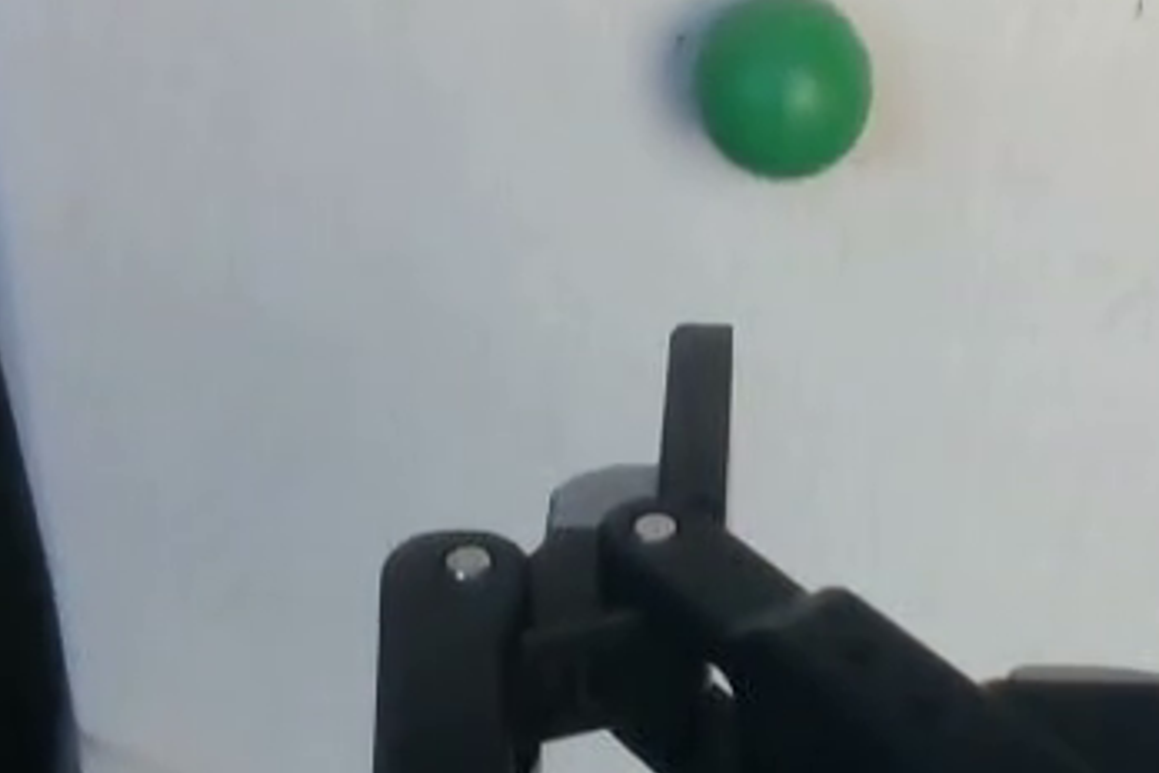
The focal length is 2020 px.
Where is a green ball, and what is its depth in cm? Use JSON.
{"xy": [780, 64], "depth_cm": 46.8}
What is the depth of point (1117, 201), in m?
0.53
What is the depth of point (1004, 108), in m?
0.52
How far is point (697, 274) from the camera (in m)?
0.55
